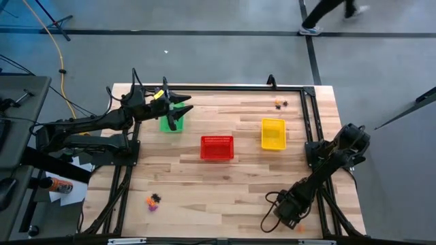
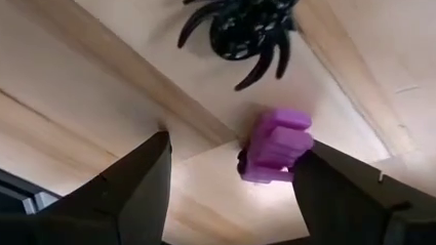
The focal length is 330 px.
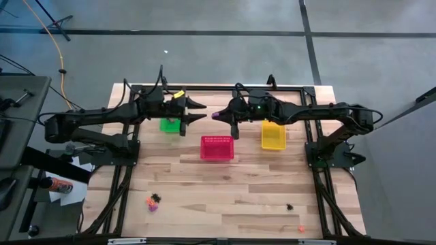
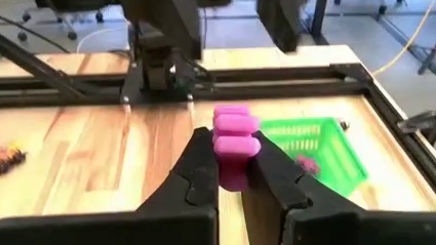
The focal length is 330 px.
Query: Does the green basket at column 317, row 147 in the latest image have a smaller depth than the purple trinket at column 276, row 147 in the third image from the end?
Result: No.
